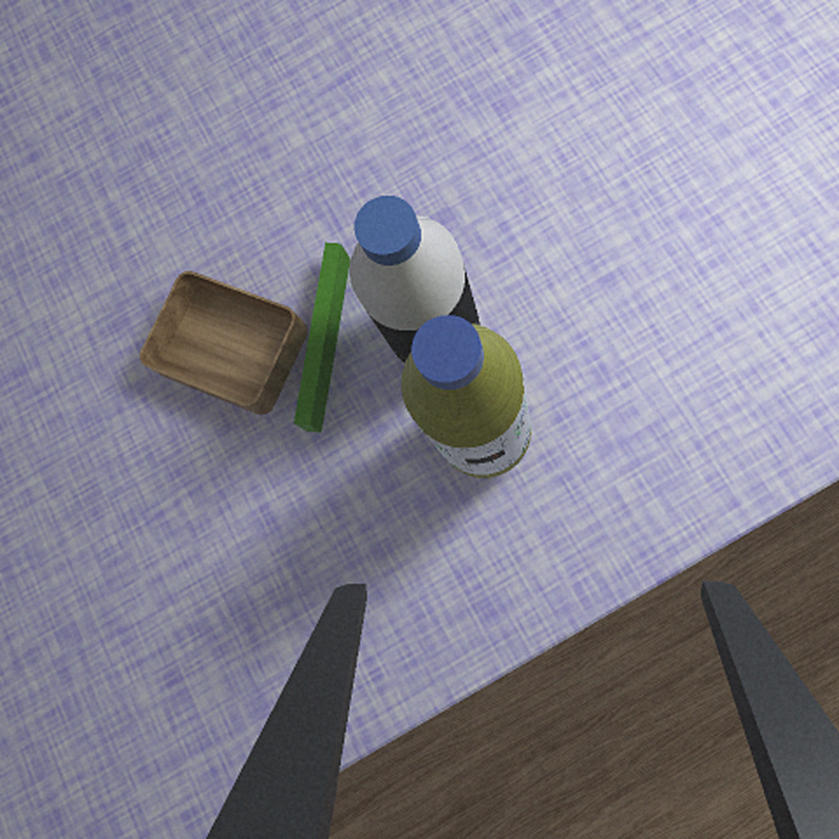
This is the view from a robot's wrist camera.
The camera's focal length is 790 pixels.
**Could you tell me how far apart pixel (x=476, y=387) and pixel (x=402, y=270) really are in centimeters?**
around 7.5 centimeters

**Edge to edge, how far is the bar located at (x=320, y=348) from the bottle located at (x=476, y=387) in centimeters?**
around 7.7 centimeters

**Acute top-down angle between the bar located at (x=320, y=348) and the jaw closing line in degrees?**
around 82 deg

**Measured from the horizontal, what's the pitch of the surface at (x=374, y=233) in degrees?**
around 0 deg

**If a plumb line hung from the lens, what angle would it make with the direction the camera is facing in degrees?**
around 16 deg

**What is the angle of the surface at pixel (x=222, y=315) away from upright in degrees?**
around 90 deg

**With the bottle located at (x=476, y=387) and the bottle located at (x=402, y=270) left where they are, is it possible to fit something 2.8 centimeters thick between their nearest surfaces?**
no

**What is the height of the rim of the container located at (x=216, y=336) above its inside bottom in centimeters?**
around 2.5 centimeters

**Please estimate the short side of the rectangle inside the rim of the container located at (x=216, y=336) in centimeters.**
around 6.7 centimeters

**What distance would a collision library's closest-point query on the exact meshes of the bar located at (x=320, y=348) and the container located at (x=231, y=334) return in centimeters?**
around 1.1 centimeters

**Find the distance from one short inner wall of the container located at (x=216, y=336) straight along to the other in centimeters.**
around 8.6 centimeters

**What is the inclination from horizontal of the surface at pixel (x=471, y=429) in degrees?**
around 65 deg

